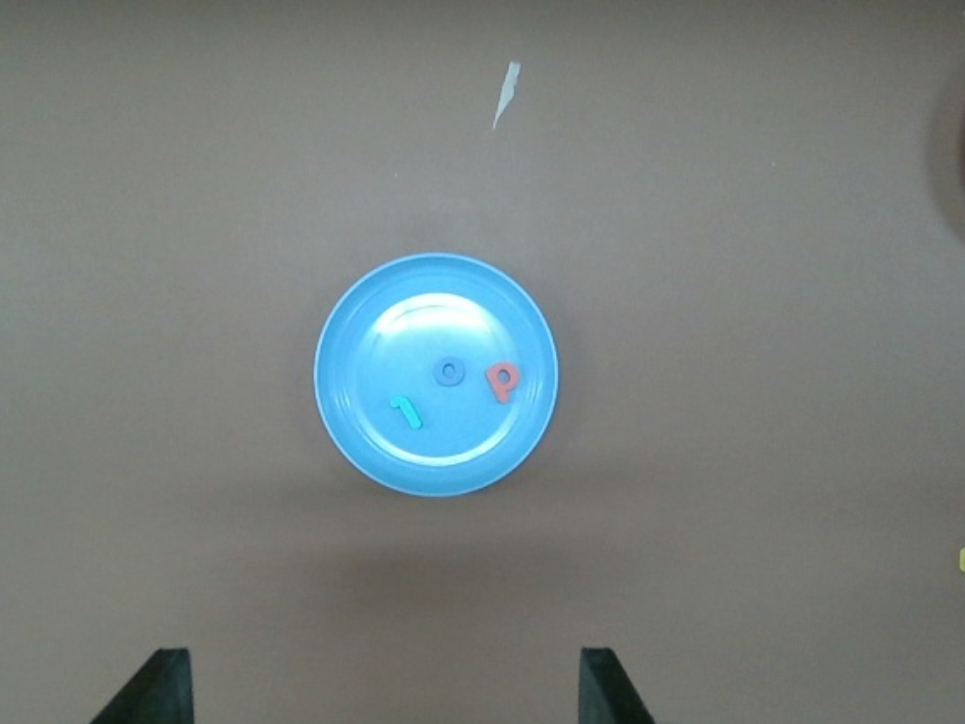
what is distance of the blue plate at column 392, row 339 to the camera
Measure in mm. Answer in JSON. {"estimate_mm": 549}
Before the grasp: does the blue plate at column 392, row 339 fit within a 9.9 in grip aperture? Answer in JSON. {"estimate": true}
